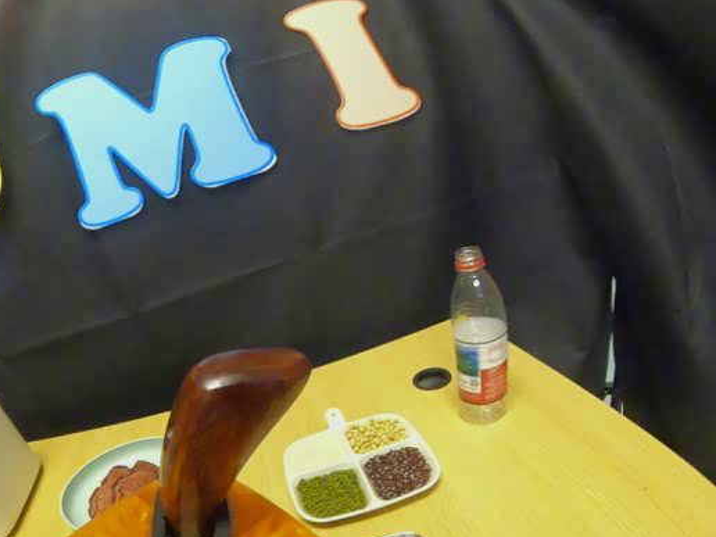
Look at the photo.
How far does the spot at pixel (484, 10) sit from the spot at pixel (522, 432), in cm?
I get 80.8 centimetres.
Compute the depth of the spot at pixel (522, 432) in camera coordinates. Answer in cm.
Its depth is about 47.1 centimetres.
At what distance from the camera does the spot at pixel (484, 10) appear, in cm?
The camera is 72.3 centimetres from the spot at pixel (484, 10).
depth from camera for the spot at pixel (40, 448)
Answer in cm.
Depth: 55.7 centimetres.
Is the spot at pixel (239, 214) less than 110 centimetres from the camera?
Yes.
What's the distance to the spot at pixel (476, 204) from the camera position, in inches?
33.2 inches.
